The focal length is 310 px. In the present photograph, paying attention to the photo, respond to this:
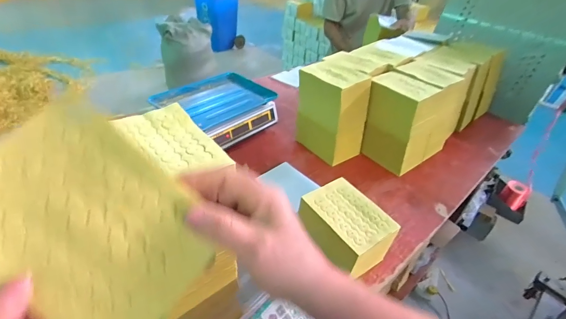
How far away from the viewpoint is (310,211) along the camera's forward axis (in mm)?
596

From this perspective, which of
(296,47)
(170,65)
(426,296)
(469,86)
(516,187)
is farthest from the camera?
(296,47)

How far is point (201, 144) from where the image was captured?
39.1 centimetres

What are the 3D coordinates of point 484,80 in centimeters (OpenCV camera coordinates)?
(64.4, -25.3, 98.5)

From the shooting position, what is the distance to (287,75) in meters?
1.240

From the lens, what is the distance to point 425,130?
2.691ft

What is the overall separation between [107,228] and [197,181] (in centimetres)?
7.0

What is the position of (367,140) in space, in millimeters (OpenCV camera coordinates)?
(247, -56, 904)

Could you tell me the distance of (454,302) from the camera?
1572 mm

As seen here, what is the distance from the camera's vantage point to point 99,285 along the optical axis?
0.688 feet

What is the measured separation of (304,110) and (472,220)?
141.5 centimetres

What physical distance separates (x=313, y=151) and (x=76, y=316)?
2.487 feet

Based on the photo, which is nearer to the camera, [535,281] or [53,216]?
[53,216]

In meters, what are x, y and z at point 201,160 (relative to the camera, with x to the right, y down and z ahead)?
(-0.097, 0.002, 0.367)

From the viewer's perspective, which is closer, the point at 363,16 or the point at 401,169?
the point at 401,169

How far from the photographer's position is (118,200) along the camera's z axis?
22.5 cm

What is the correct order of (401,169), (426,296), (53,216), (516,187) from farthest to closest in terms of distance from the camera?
1. (516,187)
2. (426,296)
3. (401,169)
4. (53,216)

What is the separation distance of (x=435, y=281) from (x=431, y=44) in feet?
4.100

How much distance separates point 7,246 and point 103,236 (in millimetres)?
54

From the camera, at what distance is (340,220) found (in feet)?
1.888

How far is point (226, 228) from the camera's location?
8.82 inches

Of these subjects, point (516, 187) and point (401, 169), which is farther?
point (516, 187)

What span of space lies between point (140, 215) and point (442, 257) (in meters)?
1.788
